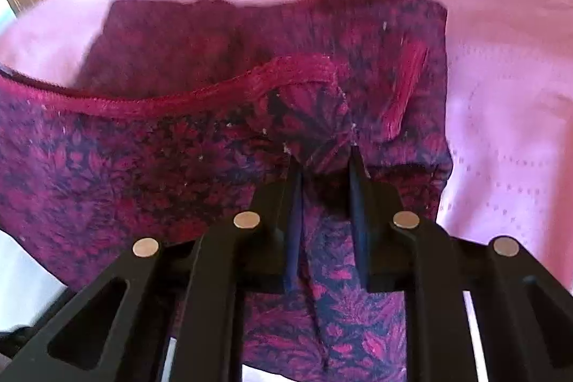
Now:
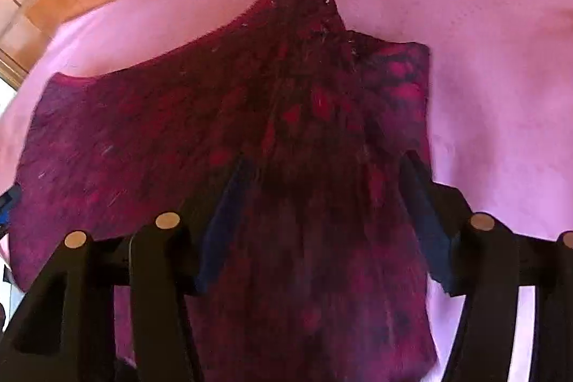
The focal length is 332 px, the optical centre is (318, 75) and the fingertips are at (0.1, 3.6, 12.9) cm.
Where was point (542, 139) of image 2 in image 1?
[522, 174]
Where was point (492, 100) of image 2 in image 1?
[492, 142]
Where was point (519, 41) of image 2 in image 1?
[519, 106]
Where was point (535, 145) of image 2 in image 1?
[517, 176]
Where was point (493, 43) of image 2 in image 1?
[500, 103]
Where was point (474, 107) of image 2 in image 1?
[480, 142]
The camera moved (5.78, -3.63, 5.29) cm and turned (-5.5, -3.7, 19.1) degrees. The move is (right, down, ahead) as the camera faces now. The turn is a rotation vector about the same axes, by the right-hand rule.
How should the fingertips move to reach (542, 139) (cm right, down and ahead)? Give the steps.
Match in image 1: (522, 174)
Lens distortion: too large to triangulate
Depth by eye ~ 14.4 cm
Right of the camera ~ 11.9 cm
Down from the camera ~ 3.4 cm
From the fingertips = (right, down, depth) - fingertips = (11.9, 3.4, 14.4) - (0.1, 3.6, 12.9) = (11.8, -0.2, 1.5) cm
Between the fingers? no
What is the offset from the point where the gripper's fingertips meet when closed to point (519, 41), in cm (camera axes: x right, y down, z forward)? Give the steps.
Match in image 1: (519, 106)
Lens distortion: too large to triangulate
Depth by eye ~ 18.3 cm
Right of the camera ~ 12.8 cm
Down from the camera ~ -2.2 cm
From the fingertips = (right, down, depth) - fingertips = (12.8, -2.2, 18.3) - (0.1, 3.6, 12.9) = (12.7, -5.8, 5.4) cm
Between the fingers? no
